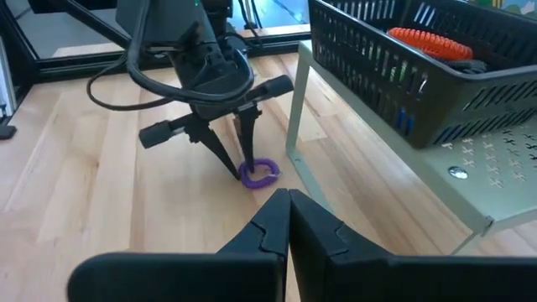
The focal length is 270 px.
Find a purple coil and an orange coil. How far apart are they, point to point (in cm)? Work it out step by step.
Purple coil: pixel (260, 184), depth ≈ 33.3 cm
Orange coil: pixel (440, 47), depth ≈ 18.7 cm
Difference in the image plane ≈ 17.0 cm
Depth difference = 33.3 - 18.7 = 14.6 cm
Total distance = sqrt(difference in the image plane^2 + depth difference^2) = sqrt(17.0^2 + 14.6^2) = 22.4 cm
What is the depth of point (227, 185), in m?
0.335
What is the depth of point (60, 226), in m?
0.290
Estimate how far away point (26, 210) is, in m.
0.305
